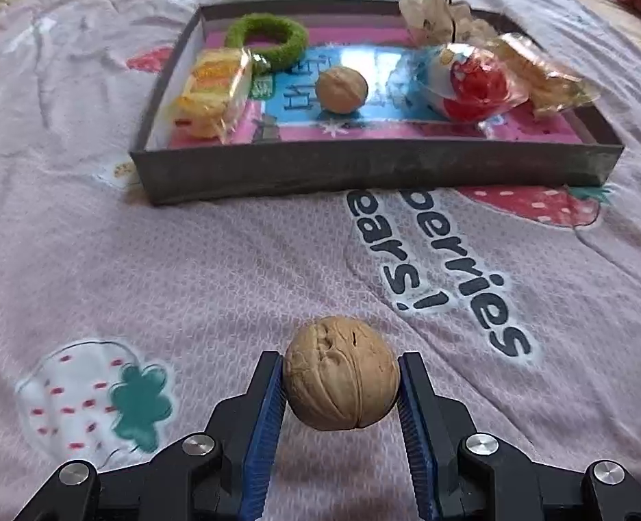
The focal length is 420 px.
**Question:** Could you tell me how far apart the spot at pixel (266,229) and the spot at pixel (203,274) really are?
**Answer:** ~41 millimeters

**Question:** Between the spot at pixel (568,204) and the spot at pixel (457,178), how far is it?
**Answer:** ~74 millimeters

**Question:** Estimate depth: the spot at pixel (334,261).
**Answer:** ~198 millimeters

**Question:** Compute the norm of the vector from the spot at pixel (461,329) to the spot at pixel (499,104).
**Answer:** ~149 millimeters

